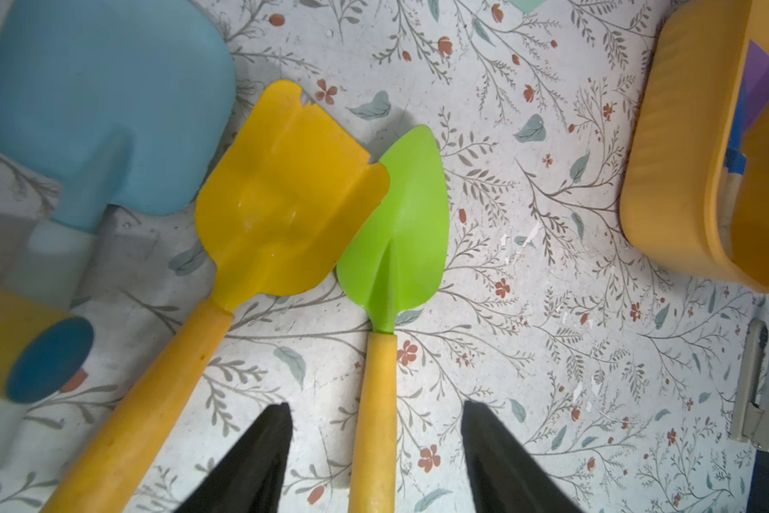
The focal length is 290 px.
Still short of the shovel at pixel (391, 265) after the jaws advance 20 centimetres straight ahead? Answer yes or no.

no

What vertical offset, in the gripper frame, lies between the shovel at pixel (391, 265) and the gripper's approach axis? (in cm)

up: 0.5 centimetres

